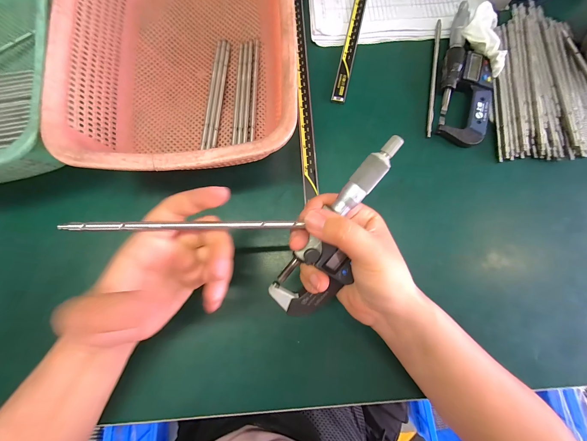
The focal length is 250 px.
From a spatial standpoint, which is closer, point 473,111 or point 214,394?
point 214,394

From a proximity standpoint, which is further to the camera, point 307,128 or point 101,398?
point 307,128

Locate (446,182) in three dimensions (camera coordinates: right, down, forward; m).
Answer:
(0.172, -0.043, 0.280)

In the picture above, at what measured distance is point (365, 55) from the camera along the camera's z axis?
313mm

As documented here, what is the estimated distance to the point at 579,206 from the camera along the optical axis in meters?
0.26

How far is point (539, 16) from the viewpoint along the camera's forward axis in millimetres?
292

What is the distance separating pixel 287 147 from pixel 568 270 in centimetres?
31.4

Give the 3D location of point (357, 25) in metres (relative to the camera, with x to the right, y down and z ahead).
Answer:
(0.081, -0.245, 0.314)

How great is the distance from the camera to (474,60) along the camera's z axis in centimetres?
28.4

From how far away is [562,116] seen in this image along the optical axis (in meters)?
0.27

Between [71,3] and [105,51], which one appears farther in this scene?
[105,51]

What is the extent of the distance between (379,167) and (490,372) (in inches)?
6.83

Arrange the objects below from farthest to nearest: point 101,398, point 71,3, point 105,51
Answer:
point 105,51
point 71,3
point 101,398

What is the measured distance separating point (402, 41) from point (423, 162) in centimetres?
16.0

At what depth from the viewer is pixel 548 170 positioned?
27.6 cm

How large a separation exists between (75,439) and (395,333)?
0.28m

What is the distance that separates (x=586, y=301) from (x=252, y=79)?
417 millimetres

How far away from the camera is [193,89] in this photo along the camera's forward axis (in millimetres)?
303

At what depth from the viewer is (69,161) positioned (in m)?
0.21

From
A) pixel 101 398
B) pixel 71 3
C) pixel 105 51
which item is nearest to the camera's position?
pixel 101 398

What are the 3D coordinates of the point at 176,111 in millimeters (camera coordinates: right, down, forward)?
(-138, -128, 293)

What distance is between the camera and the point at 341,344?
0.26m

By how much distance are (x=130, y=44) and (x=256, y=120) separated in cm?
18.9
